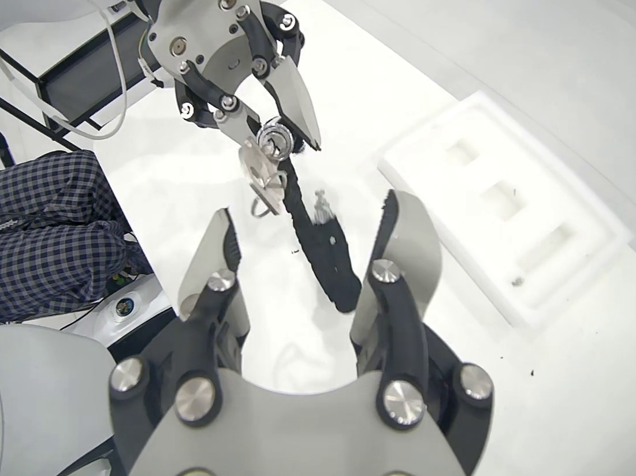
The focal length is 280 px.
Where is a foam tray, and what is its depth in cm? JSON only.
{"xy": [583, 224], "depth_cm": 34.9}
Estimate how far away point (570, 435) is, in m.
0.30
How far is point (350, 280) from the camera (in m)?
0.39
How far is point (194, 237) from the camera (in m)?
0.47
